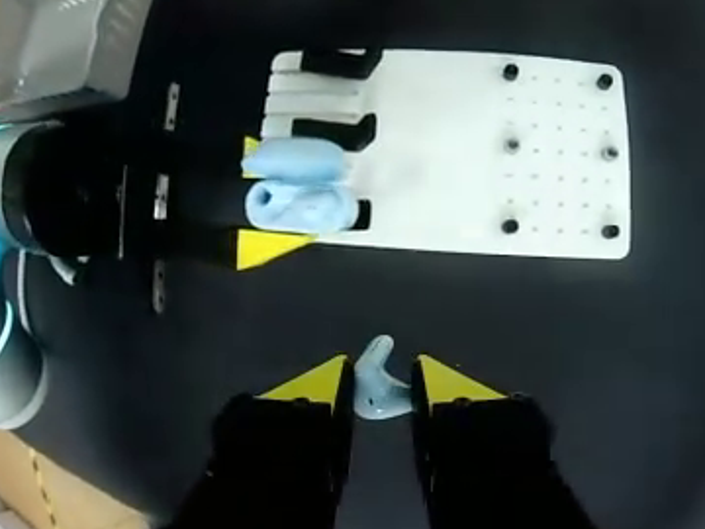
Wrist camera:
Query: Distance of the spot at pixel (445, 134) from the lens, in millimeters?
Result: It's roughly 294 millimeters from the lens.
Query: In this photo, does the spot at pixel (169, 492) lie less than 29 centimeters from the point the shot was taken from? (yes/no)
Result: No.
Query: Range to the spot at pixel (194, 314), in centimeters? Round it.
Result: 35 centimeters or so.
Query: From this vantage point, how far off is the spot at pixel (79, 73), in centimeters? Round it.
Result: 39 centimeters, roughly.
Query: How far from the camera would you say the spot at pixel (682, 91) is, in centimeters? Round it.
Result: Somewhere near 25 centimeters.
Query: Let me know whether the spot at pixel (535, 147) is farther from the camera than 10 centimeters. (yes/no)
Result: Yes.
